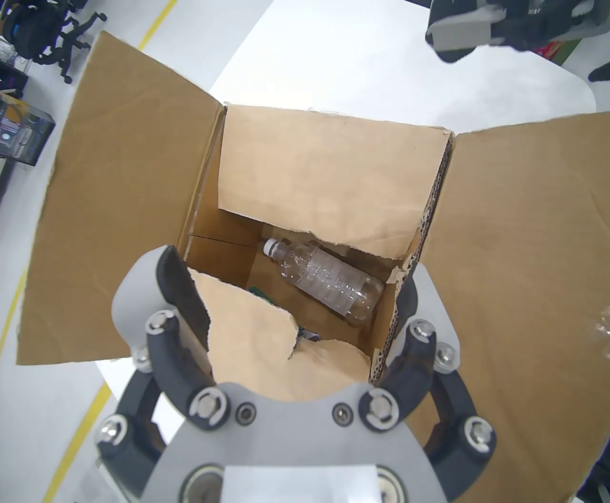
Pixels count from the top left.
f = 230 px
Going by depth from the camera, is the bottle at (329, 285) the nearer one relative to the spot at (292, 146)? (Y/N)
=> N.
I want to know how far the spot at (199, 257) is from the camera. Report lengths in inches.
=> 11.4
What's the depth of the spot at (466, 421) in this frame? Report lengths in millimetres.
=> 64
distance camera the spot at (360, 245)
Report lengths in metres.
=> 0.222
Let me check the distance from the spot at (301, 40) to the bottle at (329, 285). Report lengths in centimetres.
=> 45.9
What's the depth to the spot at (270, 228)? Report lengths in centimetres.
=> 39.4
